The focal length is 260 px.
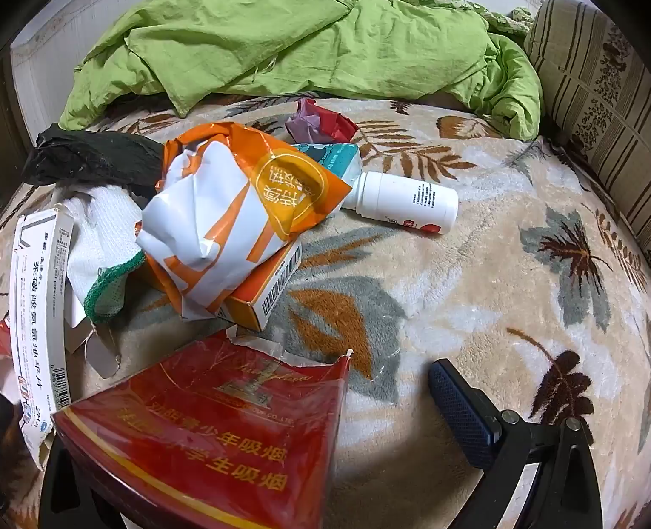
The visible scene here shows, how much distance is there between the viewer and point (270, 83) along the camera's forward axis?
1.104 ft

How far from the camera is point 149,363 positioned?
0.096 metres

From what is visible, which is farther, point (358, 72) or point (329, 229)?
point (358, 72)

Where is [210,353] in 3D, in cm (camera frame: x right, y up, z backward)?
(-5.0, -3.8, -10.1)

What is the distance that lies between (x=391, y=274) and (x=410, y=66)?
388 millimetres

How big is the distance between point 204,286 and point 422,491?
0.351ft

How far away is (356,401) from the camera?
92 millimetres

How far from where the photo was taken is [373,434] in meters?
0.083

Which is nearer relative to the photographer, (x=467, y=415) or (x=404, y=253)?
(x=467, y=415)

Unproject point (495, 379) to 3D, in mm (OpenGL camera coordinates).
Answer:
(80, -52, -94)

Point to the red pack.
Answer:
[207,437]

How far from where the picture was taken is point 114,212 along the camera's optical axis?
9.2 centimetres

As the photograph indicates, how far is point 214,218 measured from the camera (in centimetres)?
6.3

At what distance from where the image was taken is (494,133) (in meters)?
0.323

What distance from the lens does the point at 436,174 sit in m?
0.200

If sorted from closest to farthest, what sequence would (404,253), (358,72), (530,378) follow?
(530,378), (404,253), (358,72)

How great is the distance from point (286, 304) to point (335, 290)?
2.5cm

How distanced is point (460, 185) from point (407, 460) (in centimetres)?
20.2
